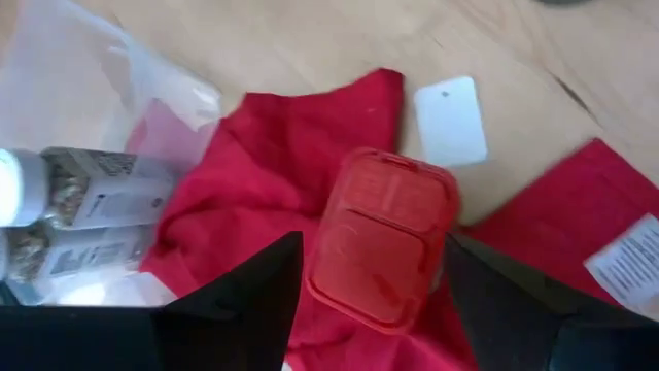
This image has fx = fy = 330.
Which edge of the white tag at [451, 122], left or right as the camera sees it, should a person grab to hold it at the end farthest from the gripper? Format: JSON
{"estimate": "right"}
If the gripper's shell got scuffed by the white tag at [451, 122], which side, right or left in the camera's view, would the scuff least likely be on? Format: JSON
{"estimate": "left"}
